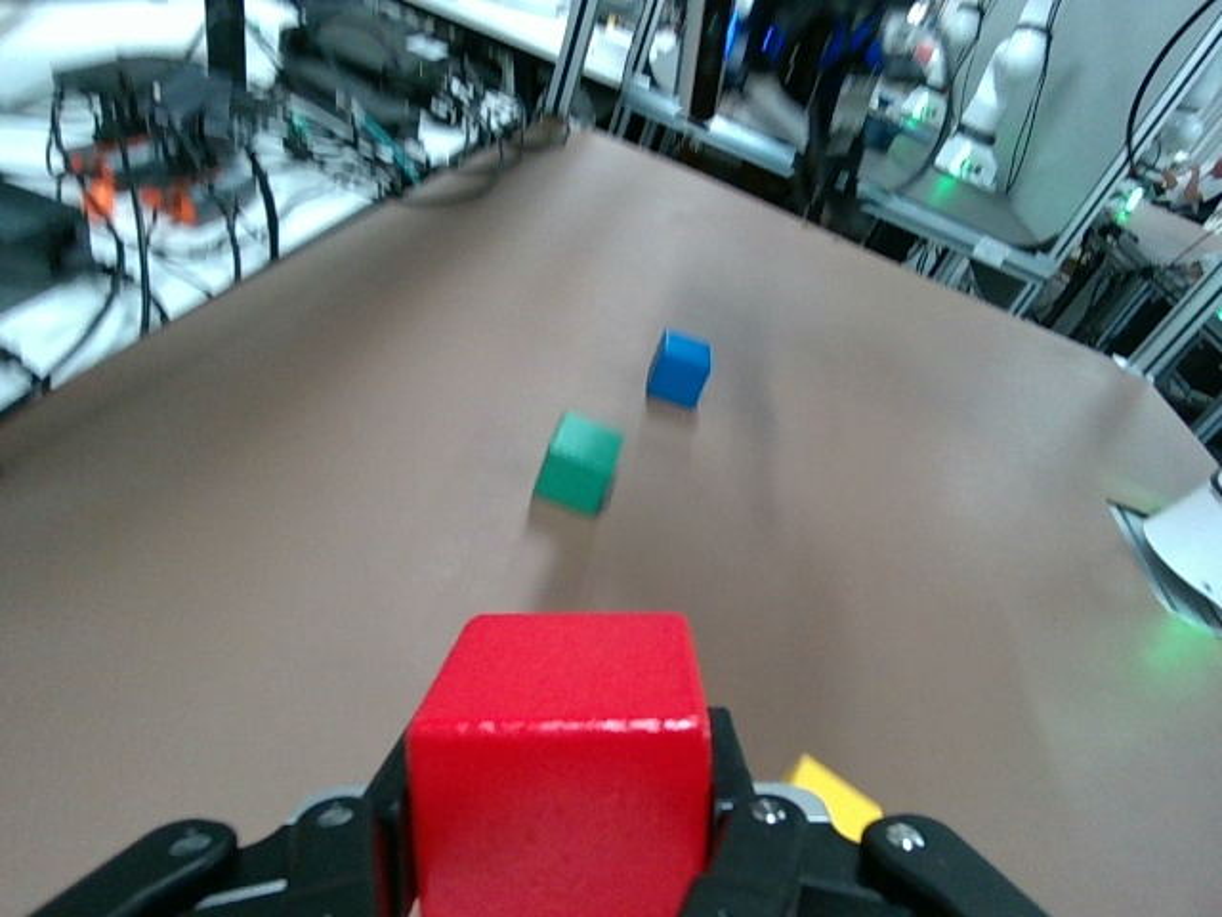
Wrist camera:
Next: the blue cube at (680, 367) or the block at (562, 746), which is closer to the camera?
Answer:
the block
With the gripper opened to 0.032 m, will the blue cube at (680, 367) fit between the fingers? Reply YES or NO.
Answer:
NO
